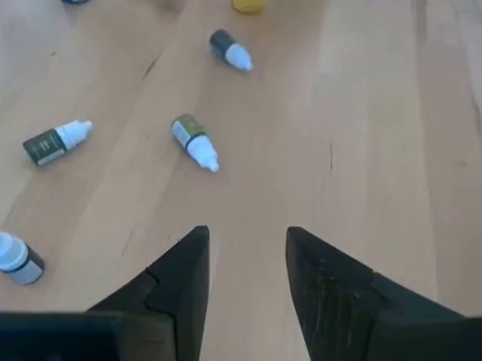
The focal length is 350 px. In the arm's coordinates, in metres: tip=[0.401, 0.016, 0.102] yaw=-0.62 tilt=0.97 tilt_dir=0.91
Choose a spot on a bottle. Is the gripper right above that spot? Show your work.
Bottle: pixel (49, 144)
Going straight down, the gripper lands at: (220, 334)
Gap right in the image ≈ -0.118 m
Gap up in the image ≈ 0.116 m
Image right, in the arm's axes = (cos(yaw), sin(yaw)) = (cos(-0.62), sin(-0.62)) = (0.814, -0.581)
Image up, in the arm's axes = (-sin(yaw), cos(yaw)) = (0.581, 0.814)
Move = gap right * image right + gap up * image up = -0.118 * (0.814, -0.581) + 0.116 * (0.581, 0.814) = (-0.029, 0.163) m
New position = tip + move = (0.401, 0.016) + (-0.029, 0.163) = (0.372, 0.179) m
Distance to move = sqrt((-0.029)^2 + 0.163^2) = 0.166 m
Lined up (within 0.02 m)? 0.166 >= 0.02, so no
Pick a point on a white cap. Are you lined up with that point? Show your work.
White cap: pixel (238, 57)
Going straight down, the gripper lands at: (220, 334)
Gap right in the image ≈ 0.016 m
Gap up in the image ≈ 0.219 m
Image right, in the arm's axes = (cos(yaw), sin(yaw)) = (cos(-0.62), sin(-0.62)) = (0.814, -0.581)
Image up, in the arm's axes = (-sin(yaw), cos(yaw)) = (0.581, 0.814)
Move = gap right * image right + gap up * image up = 0.016 * (0.814, -0.581) + 0.219 * (0.581, 0.814) = (0.140, 0.169) m
New position = tip + move = (0.401, 0.016) + (0.140, 0.169) = (0.541, 0.185) m
Distance to move = sqrt(0.140^2 + 0.169^2) = 0.219 m
Lined up (within 0.02 m)? 0.219 >= 0.02, so no
